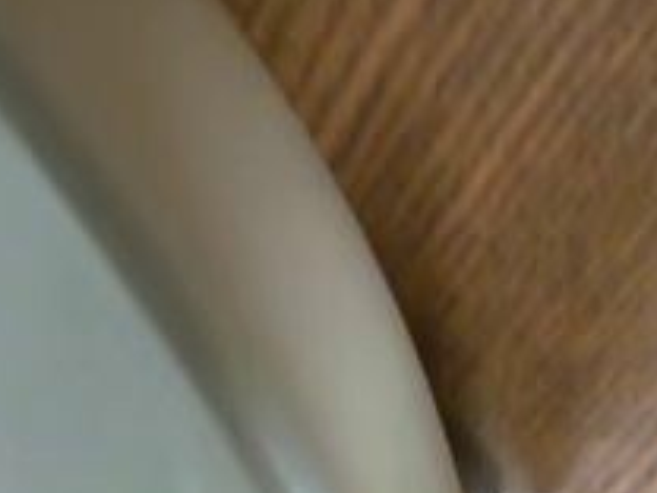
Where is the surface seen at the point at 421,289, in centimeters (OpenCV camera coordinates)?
(0.9, 0.4, 9.4)

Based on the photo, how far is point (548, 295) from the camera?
0.091 metres

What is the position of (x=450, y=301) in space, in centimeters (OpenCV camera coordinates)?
(1.1, 0.5, 9.4)

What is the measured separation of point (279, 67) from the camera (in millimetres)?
88

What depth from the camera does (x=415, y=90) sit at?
8.5 cm

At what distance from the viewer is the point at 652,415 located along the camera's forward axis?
0.093 m

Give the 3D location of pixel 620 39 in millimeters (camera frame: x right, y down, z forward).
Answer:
(23, -16, 77)

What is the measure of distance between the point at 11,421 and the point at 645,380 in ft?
0.221

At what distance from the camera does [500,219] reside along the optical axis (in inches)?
3.47

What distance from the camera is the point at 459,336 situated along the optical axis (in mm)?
96

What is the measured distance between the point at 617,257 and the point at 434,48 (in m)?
0.024

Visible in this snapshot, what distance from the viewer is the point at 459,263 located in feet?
0.301

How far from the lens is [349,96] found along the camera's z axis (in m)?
0.087

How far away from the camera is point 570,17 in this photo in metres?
0.078
